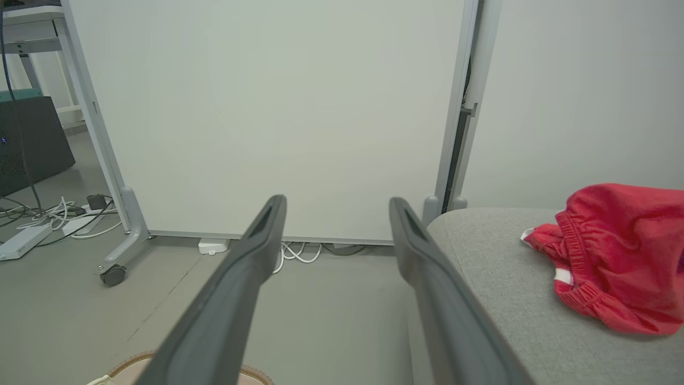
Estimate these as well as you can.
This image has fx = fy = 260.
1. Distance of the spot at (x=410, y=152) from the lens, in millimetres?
704 mm.
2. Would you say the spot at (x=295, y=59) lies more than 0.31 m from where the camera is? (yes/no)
Yes.
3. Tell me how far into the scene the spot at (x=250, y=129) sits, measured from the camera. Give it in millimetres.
709 mm.
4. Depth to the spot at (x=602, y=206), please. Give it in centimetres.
27.2 cm.
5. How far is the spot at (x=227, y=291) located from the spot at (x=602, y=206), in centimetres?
37.6 cm.
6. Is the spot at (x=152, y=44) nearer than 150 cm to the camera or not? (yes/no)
Yes.
